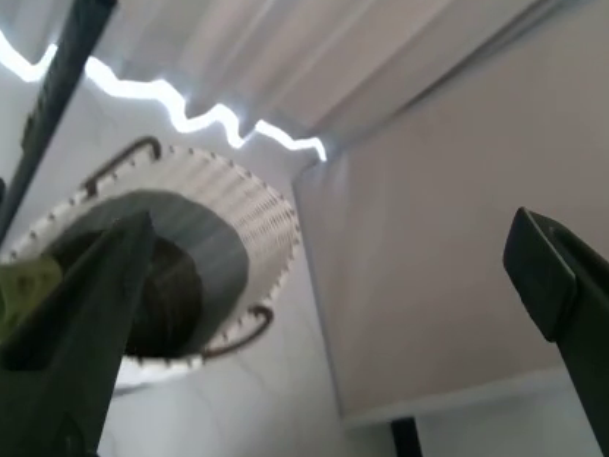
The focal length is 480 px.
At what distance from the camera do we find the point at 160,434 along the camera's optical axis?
1065 mm

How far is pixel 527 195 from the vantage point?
1.15 meters

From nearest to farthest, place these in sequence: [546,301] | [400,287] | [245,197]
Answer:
1. [546,301]
2. [245,197]
3. [400,287]

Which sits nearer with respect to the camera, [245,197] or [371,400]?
[245,197]

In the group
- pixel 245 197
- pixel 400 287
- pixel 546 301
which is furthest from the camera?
pixel 400 287

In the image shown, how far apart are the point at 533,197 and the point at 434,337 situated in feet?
1.43

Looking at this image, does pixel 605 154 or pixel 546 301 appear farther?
pixel 605 154

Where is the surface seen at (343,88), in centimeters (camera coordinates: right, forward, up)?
(12.1, 146.4, 43.1)

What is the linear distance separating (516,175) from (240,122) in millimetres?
876

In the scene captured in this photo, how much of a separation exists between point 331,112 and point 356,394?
89.3 cm

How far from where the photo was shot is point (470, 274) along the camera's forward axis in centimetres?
121.8

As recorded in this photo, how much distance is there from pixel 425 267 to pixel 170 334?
2.280ft

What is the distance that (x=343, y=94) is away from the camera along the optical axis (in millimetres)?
1484

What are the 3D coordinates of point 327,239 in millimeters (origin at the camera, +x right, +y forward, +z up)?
(76, 1565, -36)

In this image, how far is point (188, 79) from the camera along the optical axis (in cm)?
140.4

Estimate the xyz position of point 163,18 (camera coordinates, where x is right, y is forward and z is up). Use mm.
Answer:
(-364, 1216, 544)

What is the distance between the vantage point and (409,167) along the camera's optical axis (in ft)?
4.57

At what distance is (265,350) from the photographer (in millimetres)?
1363

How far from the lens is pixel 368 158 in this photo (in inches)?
59.31

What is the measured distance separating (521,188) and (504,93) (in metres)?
0.26

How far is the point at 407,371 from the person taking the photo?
129.6 centimetres

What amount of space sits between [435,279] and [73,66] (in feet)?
3.35
